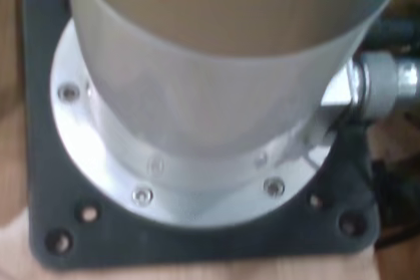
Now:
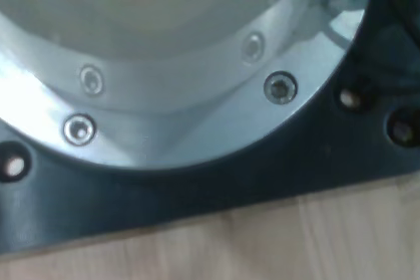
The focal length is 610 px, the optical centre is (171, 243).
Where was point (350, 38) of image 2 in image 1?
[319, 164]
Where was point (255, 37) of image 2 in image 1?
[262, 156]
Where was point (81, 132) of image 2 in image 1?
[142, 198]
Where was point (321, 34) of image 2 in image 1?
[302, 159]
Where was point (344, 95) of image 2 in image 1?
[312, 198]
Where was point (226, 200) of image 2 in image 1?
[230, 254]
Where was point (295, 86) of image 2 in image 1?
[283, 188]
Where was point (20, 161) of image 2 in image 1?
[94, 211]
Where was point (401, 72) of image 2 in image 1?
[350, 188]
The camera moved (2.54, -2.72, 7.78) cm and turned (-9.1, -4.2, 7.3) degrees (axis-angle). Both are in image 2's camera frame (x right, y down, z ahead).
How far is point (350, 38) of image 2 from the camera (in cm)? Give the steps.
In image 1: (319, 164)
Lens distortion: small
With the camera's turn undone = (319, 164) rotated by (9.1, 4.2, -7.3) degrees = (355, 37)
Parallax in x = 355 − 350 = 5 px, too small to triangulate
Estimated depth ≈ 16.1 cm
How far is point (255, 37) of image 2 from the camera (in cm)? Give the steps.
In image 1: (262, 156)
Lens distortion: small
With the camera's turn undone = (262, 156) rotated by (9.1, 4.2, -7.3) degrees = (294, 38)
Parallax in x = 294 − 255 = 39 px
Pixels from centre = 294 − 171 = 123 px
Depth = (focal length × move right − pixels from centre × move ahead) / parallax = (610 × 2.54 − 123 × 7.78) / 39 = (1549.4 − 956.94) / 39 = 592.46 / 39 = 15.2 cm
